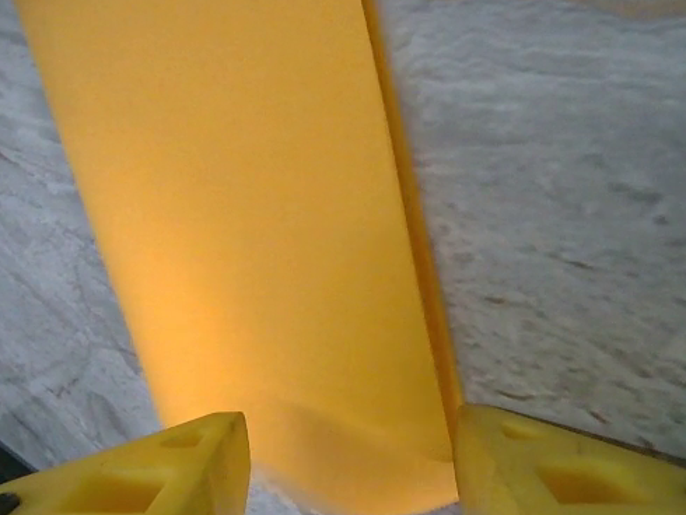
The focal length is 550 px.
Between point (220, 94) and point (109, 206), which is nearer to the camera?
point (220, 94)

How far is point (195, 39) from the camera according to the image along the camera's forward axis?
3.75 inches

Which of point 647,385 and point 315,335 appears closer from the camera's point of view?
point 647,385

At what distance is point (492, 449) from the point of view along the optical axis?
0.248 ft

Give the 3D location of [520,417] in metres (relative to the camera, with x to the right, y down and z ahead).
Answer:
(0.027, 0.025, 0.085)

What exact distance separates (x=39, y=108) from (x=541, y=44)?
0.438ft

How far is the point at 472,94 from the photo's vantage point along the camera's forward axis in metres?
0.07

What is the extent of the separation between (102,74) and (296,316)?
0.224ft

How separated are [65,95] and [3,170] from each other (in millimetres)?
64

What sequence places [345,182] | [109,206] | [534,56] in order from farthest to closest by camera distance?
[109,206] > [345,182] > [534,56]

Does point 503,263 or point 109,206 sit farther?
point 109,206

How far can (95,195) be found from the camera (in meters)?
0.14

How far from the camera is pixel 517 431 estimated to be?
0.08 metres

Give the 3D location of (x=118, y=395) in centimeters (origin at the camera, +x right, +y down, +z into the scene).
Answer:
(-7.9, 4.8, 19.3)

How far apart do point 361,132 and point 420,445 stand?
0.06 metres

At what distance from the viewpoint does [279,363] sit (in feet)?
0.39

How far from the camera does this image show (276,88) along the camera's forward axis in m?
0.09

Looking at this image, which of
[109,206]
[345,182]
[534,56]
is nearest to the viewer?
[534,56]

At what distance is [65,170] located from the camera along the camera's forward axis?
0.15 metres

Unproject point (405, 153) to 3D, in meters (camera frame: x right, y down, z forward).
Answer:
(0.009, -0.015, 0.080)

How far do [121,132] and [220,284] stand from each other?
42 mm

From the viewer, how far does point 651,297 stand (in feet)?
0.22

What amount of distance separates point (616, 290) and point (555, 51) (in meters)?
0.03
